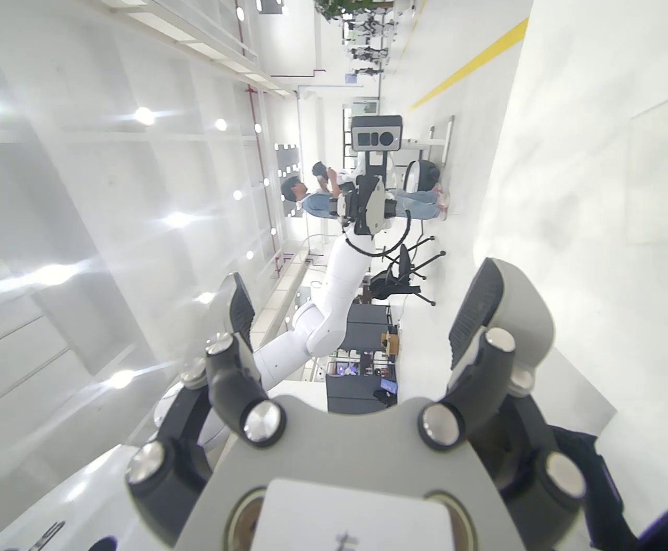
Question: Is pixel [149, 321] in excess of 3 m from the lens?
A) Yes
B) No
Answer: A) Yes

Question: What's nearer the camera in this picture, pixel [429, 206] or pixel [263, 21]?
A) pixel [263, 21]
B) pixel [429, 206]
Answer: B) pixel [429, 206]

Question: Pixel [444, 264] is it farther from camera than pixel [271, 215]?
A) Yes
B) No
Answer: B) No

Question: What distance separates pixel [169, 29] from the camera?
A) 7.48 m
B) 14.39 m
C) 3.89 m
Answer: C) 3.89 m

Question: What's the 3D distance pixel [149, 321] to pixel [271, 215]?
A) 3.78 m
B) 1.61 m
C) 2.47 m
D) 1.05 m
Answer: A) 3.78 m

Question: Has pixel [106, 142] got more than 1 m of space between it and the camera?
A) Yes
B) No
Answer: A) Yes

